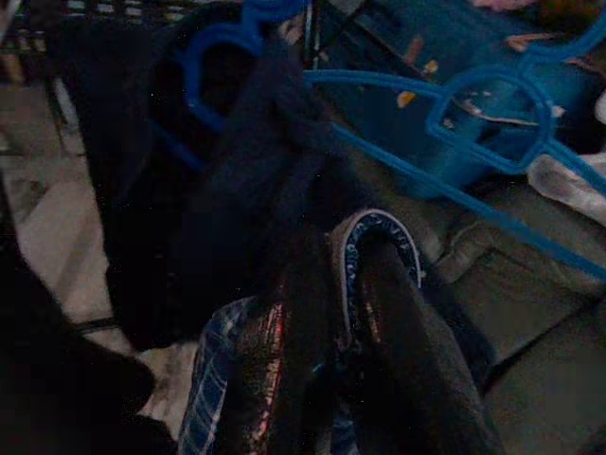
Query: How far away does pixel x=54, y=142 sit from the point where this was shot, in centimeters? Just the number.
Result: 106.0
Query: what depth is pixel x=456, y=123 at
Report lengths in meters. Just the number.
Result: 0.576
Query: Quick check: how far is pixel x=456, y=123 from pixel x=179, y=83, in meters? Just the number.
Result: 0.473
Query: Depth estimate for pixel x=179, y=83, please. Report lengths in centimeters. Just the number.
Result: 21.6
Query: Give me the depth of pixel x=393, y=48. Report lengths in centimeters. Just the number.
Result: 66.3
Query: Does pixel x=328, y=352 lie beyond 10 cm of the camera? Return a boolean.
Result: False
